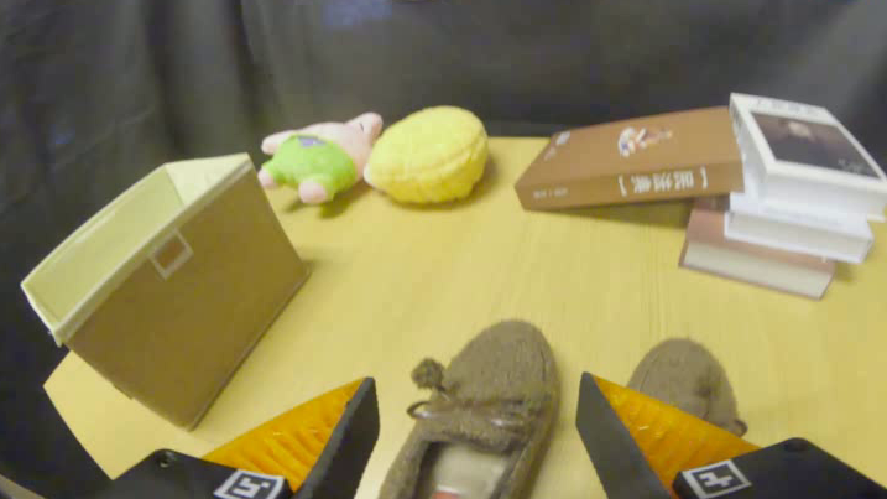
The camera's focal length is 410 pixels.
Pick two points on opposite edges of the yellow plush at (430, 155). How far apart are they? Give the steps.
True size ~ 15.2 cm
Opposite edges: (370, 155), (486, 155)
Size in the image = 486 - 370 = 116 px
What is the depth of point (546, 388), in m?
0.235
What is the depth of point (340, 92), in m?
0.858
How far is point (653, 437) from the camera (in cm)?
9.6
